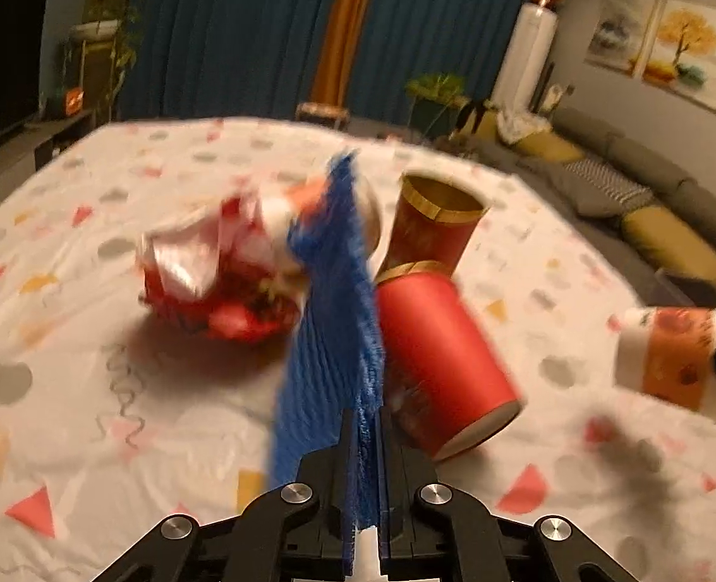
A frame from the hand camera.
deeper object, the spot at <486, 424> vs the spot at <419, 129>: the spot at <419, 129>
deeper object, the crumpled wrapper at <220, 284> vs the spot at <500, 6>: the spot at <500, 6>
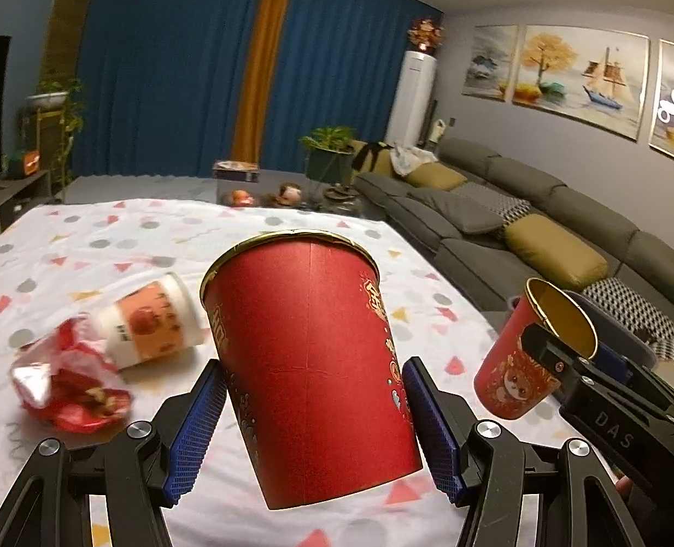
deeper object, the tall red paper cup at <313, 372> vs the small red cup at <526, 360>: the small red cup
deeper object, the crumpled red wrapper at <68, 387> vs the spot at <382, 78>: the spot at <382, 78>
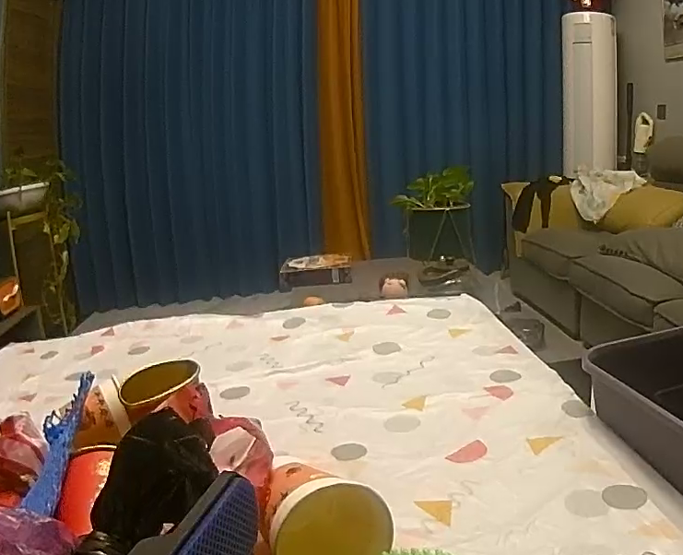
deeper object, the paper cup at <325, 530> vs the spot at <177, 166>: the spot at <177, 166>
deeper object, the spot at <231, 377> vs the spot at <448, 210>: the spot at <448, 210>
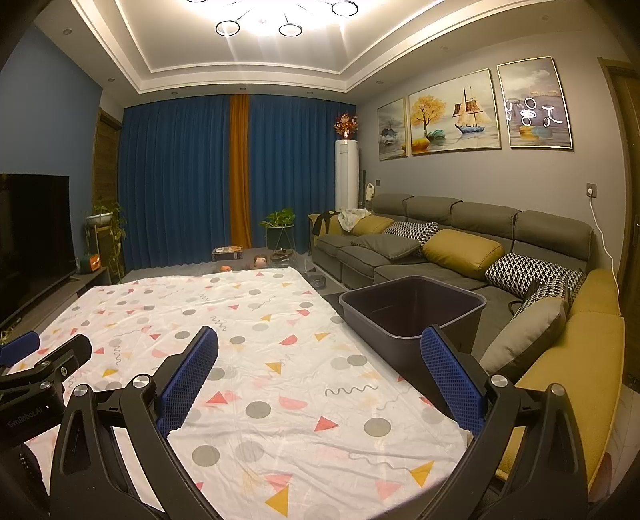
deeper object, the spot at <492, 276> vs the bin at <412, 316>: the spot at <492, 276>
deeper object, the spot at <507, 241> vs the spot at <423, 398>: the spot at <507, 241>
